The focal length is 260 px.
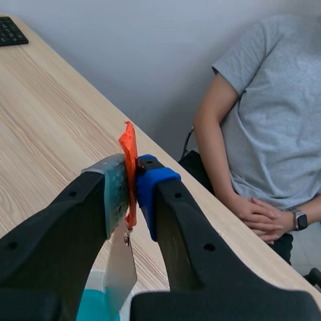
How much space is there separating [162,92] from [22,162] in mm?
645

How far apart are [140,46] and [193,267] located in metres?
0.885

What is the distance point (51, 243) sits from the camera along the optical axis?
0.229 ft

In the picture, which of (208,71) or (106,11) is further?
(208,71)

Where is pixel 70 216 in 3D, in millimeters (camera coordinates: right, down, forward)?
(-27, 17, 78)

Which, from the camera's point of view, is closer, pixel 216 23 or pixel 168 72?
pixel 216 23

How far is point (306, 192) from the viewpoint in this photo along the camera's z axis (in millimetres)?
786

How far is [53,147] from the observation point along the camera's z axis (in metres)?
0.497

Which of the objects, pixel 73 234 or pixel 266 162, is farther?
pixel 266 162

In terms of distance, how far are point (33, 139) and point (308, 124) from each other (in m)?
0.678

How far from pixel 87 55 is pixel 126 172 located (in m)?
0.844

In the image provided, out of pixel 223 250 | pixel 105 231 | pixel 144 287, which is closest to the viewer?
pixel 223 250

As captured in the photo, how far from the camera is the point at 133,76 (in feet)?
3.051

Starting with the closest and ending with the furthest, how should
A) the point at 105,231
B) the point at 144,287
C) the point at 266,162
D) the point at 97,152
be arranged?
the point at 105,231, the point at 144,287, the point at 97,152, the point at 266,162

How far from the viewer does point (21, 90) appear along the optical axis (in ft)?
1.859

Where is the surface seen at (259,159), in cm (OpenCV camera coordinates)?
(27.3, -0.5, 72.7)

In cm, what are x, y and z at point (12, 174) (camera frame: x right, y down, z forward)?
(-24.9, 2.4, 43.4)

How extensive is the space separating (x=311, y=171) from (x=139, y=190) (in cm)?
77.6

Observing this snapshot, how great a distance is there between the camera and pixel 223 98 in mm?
794

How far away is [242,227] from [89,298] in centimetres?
31.7

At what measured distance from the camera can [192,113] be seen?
107.9cm

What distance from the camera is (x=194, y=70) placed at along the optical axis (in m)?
0.928

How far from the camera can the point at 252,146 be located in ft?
2.414
